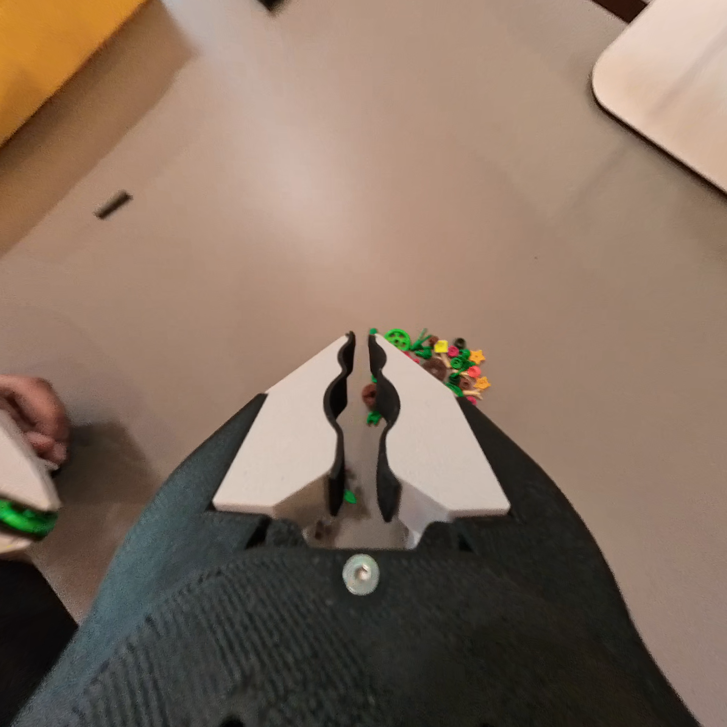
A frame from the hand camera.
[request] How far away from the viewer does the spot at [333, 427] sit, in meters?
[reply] Roughly 0.083 meters.
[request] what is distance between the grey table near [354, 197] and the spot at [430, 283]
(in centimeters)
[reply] Roughly 8.7 centimeters.
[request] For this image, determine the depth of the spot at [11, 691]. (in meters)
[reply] Roughly 0.206 meters.
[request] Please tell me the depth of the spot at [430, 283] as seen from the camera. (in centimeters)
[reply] Roughly 21.5 centimeters.
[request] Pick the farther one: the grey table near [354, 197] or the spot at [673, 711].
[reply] The grey table near [354, 197].
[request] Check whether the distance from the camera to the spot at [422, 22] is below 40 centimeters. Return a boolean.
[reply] True
